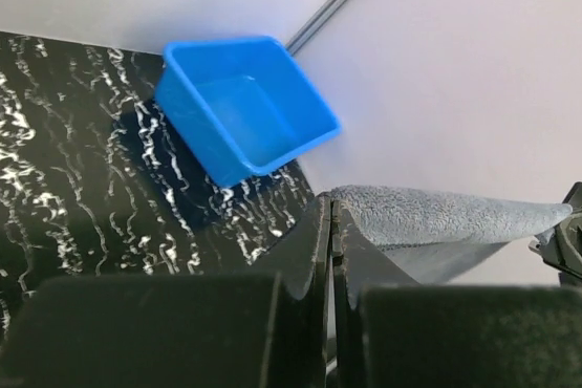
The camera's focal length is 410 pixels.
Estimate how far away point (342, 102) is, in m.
1.071
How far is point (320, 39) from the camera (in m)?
1.087
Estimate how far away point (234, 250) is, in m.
0.768
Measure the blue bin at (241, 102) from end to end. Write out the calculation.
Actual size ≈ 30.3 cm
Edges: (198, 42), (285, 164)
Apparent size = √((285 − 198)² + (164 − 42)²) = 150 px
